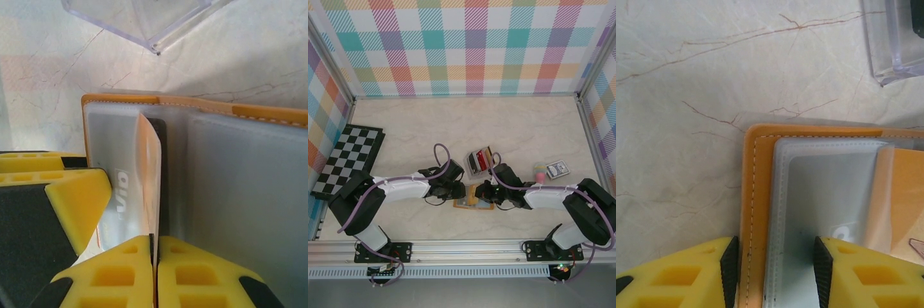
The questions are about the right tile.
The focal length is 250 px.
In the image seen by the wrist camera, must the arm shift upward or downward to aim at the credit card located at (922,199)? Up.
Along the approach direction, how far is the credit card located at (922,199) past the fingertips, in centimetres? 1.2cm.
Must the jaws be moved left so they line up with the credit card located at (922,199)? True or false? False.
